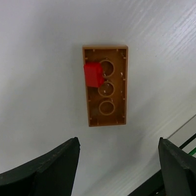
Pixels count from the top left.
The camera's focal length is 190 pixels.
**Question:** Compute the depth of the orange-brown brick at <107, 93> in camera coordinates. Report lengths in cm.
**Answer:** 15.3 cm or so.

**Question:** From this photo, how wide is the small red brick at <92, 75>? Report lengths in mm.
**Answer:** roughly 13 mm

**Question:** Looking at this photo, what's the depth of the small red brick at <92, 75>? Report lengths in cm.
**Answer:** 13.5 cm from the camera.

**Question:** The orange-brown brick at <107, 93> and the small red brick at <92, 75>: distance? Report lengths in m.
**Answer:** roughly 0.022 m

